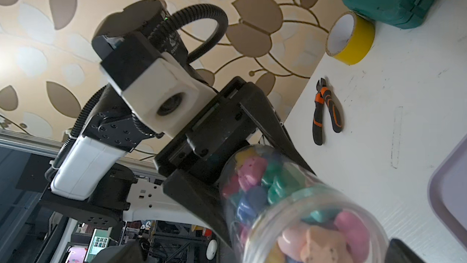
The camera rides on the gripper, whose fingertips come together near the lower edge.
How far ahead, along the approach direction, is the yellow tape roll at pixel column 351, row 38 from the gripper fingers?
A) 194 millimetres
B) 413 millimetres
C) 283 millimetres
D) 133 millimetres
B
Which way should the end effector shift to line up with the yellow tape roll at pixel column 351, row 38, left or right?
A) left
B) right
B
